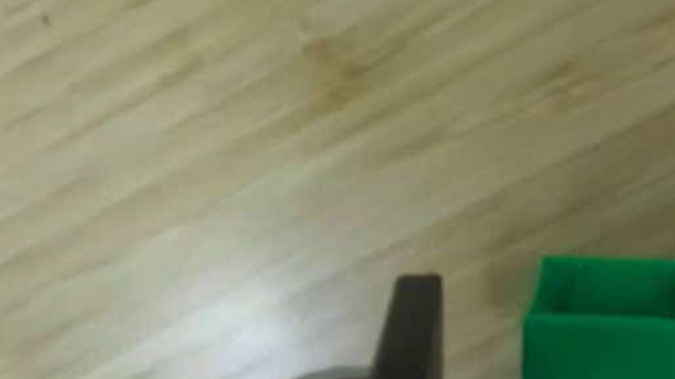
> The spot at (232,80) is how far from the camera?
1: 18 cm 2: 9 cm 3: 37 cm
1
> The spot at (380,361) and the spot at (624,75): which one is nearer to the camera?
1: the spot at (380,361) 2: the spot at (624,75)
1
> From the camera's point of view, is the spot at (612,233) more than 10 cm away?
1: No 2: Yes
2
> I'd like the distance from the camera to the spot at (427,124).
1: 136 cm 2: 34 cm 3: 68 cm 4: 17 cm
4
> If I'm looking through this camera, how far away is the spot at (549,324)?
1: 9 cm 2: 14 cm
2
> Can you measure the spot at (612,233) to the spot at (427,124)?
1: 8 cm 2: 4 cm
2
> So how far away from us is the spot at (90,349) in this picture?
1: 20 cm 2: 11 cm
1
